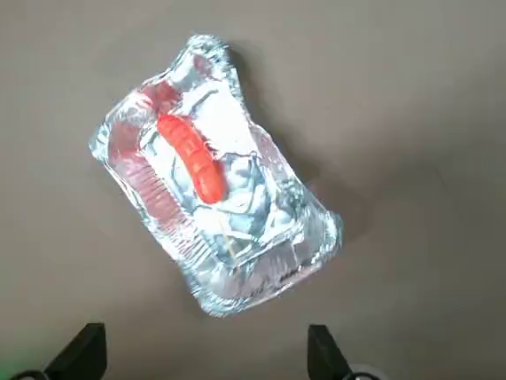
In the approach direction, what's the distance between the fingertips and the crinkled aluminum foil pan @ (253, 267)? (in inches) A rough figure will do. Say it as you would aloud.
Eight inches.
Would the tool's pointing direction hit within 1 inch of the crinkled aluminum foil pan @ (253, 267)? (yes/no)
No.
